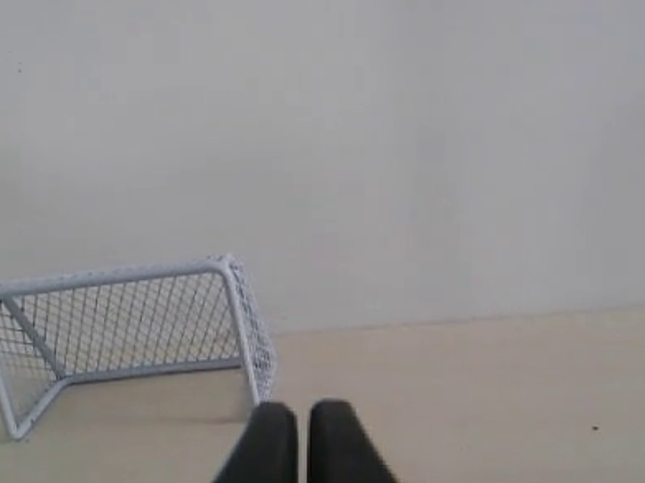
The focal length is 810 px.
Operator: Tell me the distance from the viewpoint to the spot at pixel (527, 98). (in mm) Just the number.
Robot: 637
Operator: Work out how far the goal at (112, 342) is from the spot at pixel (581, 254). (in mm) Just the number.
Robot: 422
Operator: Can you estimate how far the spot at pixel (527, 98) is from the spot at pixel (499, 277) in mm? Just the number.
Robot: 153
